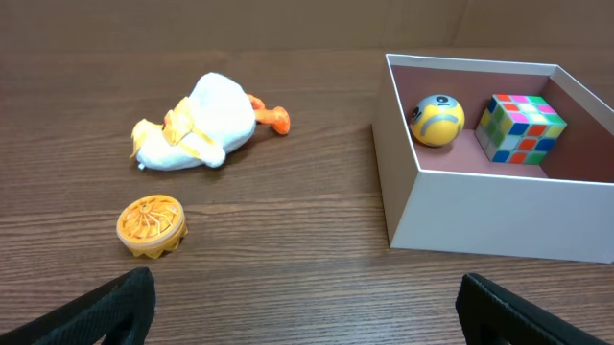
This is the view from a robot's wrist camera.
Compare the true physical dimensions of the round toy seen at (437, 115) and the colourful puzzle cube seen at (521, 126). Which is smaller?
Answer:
The round toy
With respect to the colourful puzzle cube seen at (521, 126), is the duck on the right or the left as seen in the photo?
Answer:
Left
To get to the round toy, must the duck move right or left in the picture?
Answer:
Right
